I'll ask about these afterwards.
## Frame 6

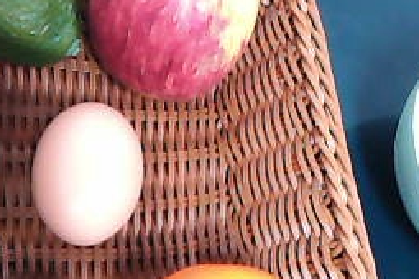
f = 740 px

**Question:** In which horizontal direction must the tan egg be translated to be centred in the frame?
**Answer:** right

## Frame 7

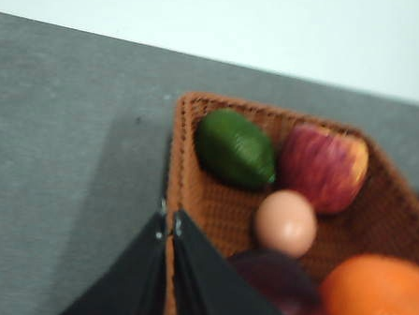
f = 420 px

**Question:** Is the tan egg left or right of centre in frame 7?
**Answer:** right

